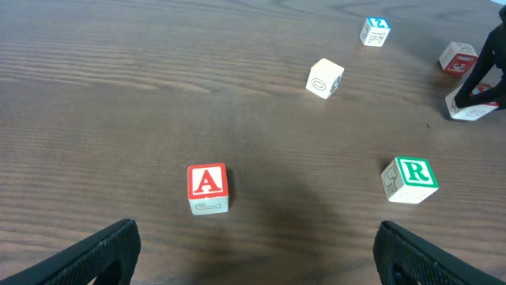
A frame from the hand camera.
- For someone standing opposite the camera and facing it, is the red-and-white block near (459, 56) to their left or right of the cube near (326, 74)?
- left
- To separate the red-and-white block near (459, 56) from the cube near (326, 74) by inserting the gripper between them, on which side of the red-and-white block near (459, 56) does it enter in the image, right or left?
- left
